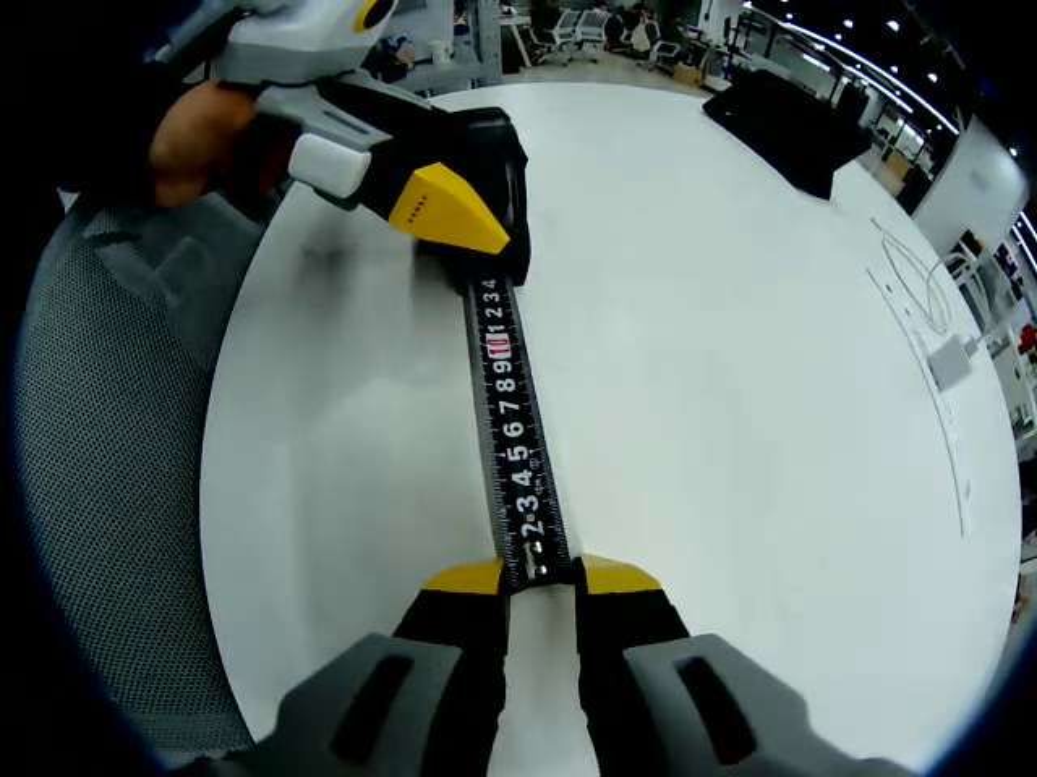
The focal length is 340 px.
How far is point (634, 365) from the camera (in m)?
0.162
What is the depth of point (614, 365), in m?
0.162
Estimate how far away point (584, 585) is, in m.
0.087
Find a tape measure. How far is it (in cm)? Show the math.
Position in the image: (516, 462)
Opposite edges: (480, 436), (541, 425)
Apparent span = sqrt((541 - 480)**2 + (436 - 425)**2) = 62 px
Physical span ~ 2.4 cm
Depth = focal length * physical span / apparent span = 340 * 2.4 / 62 = 13.2 cm
